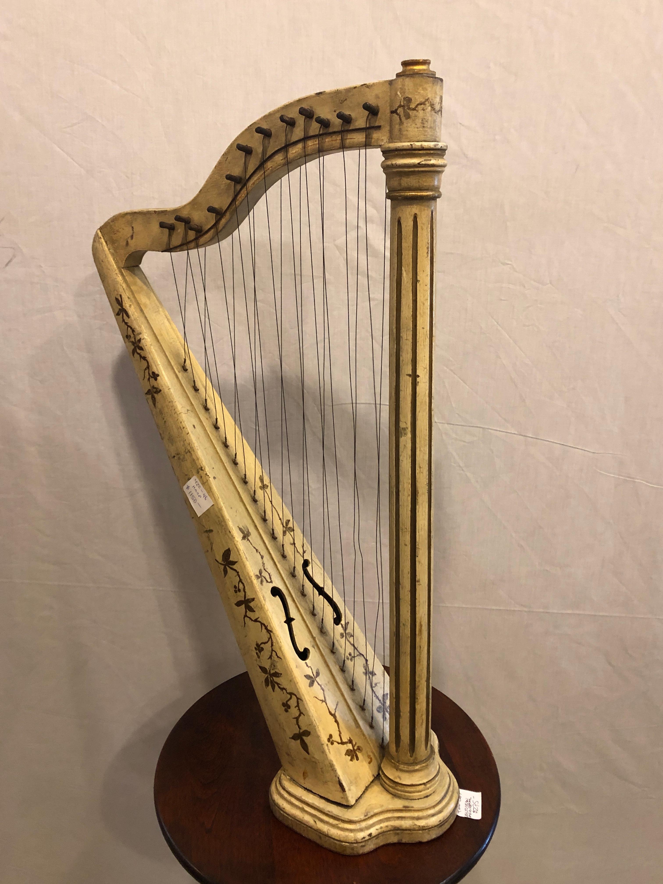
What's the minimum gripper opening that fits around the curved harp neck? Round it.
5 cm
What is the maximum extent of the curved harp neck? Round it.
29 cm
Compute the real length of the harp pillar. Round it.
63 cm
